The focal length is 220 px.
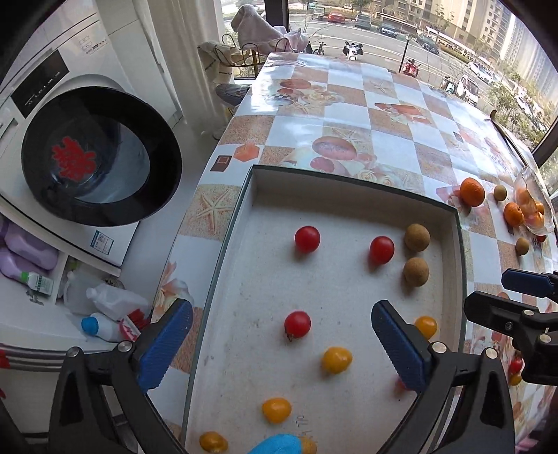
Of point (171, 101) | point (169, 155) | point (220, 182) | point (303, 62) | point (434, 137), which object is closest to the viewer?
point (220, 182)

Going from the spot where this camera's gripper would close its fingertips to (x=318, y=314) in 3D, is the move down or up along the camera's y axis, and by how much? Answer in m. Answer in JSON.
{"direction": "down", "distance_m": 0.026}

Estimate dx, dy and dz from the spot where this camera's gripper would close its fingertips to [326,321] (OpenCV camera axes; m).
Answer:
(0.037, 0.031, 0.030)

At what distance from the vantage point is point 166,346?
75mm

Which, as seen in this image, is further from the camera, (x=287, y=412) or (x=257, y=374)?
(x=257, y=374)

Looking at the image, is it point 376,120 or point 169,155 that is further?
point 169,155

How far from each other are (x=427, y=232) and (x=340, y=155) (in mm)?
128

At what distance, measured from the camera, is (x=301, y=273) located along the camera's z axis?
0.18 meters

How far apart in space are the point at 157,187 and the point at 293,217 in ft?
1.56

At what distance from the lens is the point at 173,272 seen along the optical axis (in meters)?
0.19

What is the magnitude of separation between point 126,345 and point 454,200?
32.6 centimetres

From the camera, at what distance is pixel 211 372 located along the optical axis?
0.15 metres

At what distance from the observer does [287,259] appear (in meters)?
0.18

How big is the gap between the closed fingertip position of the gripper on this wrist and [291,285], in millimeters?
44

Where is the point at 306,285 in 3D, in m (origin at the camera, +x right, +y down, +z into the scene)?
(0.020, 0.039, 0.173)

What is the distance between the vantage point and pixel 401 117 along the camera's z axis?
262mm

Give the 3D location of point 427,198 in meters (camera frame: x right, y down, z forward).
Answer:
(0.138, -0.038, 0.166)

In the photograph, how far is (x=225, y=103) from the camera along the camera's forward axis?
797 millimetres

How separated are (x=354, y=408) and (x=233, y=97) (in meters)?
0.99

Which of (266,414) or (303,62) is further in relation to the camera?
(303,62)

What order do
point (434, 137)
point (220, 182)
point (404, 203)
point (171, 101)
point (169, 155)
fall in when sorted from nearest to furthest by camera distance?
1. point (404, 203)
2. point (220, 182)
3. point (434, 137)
4. point (169, 155)
5. point (171, 101)

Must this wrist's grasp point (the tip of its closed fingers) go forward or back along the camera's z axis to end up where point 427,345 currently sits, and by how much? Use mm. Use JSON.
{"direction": "back", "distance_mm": 68}

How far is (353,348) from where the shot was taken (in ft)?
0.49

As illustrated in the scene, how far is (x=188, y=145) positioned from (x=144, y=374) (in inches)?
47.73

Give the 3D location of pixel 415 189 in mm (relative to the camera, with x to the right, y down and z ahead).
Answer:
(155, -57, 210)

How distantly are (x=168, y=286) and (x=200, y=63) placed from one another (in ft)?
3.09

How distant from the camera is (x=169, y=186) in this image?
0.51 meters
